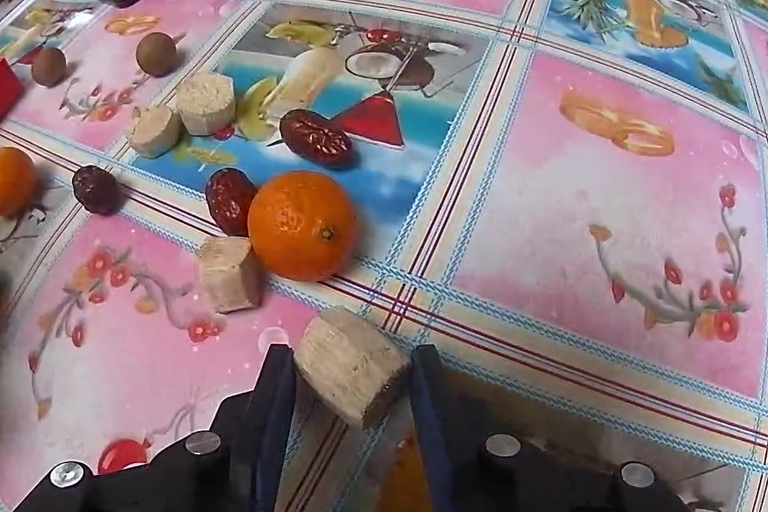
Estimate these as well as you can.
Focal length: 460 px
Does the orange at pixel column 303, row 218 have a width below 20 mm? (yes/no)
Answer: No
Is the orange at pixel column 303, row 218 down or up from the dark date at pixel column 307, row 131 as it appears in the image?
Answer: Down
